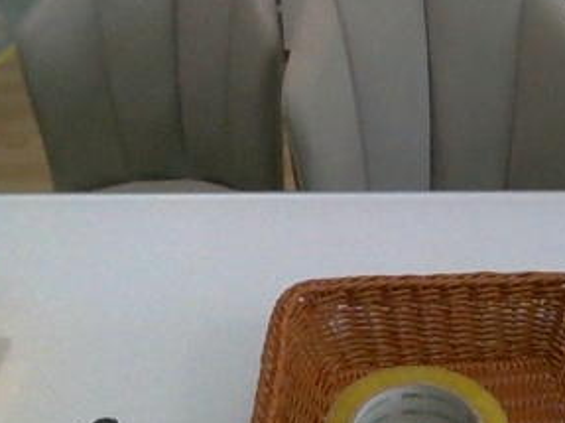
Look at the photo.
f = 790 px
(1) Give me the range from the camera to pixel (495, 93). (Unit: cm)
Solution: 111.4 cm from the camera.
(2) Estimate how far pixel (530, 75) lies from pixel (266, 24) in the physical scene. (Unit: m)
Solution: Somewhere around 0.448 m.
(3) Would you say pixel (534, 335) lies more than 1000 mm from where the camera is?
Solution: no
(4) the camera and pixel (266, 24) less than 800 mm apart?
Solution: no
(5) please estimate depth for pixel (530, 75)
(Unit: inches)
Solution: It's 42.6 in away.
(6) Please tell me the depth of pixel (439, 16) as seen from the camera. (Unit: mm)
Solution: Depth: 1106 mm.
